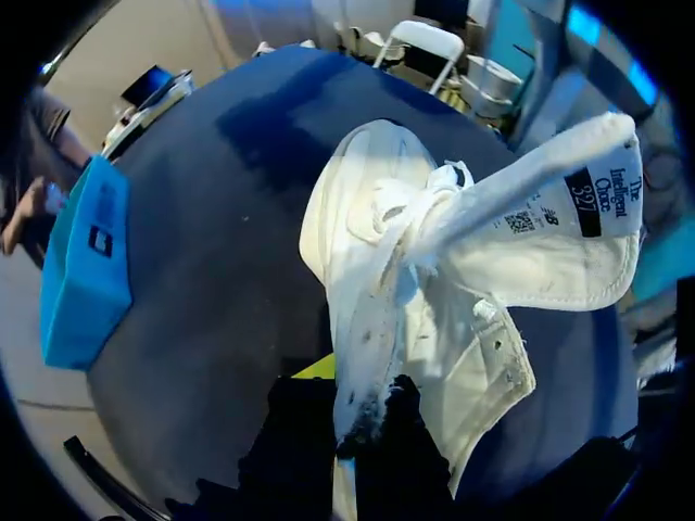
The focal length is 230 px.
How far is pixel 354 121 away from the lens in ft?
1.030

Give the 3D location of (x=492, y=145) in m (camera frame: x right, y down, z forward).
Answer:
(0.240, -0.197, 0.281)

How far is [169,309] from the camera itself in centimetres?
23.8

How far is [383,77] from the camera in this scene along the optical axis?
1.203 feet

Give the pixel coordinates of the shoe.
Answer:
(434,281)

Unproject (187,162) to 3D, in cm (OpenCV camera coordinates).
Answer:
(-30.4, -19.9, 33.1)

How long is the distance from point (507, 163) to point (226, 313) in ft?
1.467

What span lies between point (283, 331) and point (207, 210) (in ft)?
0.688

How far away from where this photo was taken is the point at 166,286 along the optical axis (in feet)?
0.821

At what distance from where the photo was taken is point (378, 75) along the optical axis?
0.372 meters

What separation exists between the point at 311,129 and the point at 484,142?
0.283m

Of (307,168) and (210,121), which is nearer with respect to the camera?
(307,168)

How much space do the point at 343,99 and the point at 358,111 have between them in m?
0.055

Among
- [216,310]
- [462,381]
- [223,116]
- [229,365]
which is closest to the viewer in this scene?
[462,381]

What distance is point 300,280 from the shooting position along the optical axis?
0.236m

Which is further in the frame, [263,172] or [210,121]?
[210,121]

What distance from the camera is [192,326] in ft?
0.753

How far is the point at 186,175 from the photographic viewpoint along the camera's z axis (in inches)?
12.51
